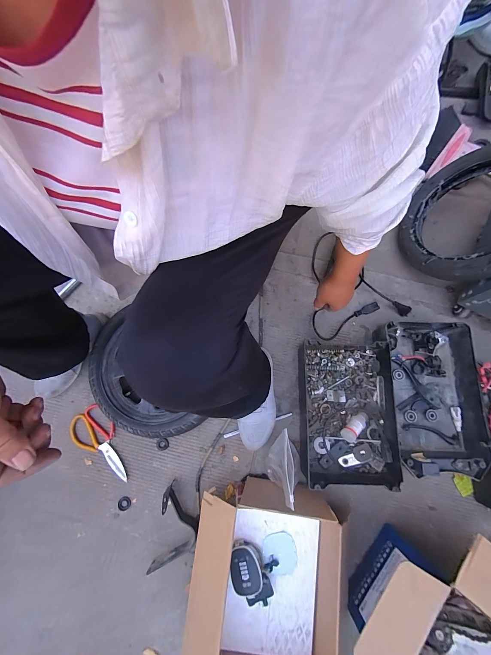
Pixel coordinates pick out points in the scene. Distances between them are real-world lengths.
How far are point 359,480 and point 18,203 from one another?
0.787 m

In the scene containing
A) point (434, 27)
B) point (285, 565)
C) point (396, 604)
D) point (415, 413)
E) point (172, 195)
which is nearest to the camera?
point (434, 27)

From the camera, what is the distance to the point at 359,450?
0.639 meters

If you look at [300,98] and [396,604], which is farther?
[396,604]

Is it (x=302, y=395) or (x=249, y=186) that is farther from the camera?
(x=302, y=395)

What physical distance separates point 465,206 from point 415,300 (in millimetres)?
395

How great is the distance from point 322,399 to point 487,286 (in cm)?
47.0

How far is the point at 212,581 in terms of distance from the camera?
1.668 ft

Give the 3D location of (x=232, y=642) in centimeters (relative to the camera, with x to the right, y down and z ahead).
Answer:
(-2.7, 68.1, 56.6)

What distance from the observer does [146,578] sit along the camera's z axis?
0.605m

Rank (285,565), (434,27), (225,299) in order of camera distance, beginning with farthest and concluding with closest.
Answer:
1. (285,565)
2. (225,299)
3. (434,27)

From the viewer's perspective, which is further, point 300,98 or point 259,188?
point 259,188

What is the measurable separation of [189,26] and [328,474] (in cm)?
75.9

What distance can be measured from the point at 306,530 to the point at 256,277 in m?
0.614

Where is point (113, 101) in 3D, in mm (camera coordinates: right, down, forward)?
(-69, -119, 137)

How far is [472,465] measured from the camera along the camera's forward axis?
0.605 m

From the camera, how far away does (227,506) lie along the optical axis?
53.3 centimetres

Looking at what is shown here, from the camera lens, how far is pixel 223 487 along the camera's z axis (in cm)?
64.8

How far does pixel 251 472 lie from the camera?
25.57 inches

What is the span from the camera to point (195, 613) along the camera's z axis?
521 mm

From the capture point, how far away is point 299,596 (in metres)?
0.584

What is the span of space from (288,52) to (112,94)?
0.298 feet

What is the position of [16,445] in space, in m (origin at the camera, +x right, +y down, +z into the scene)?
(-0.184, 0.095, 0.211)
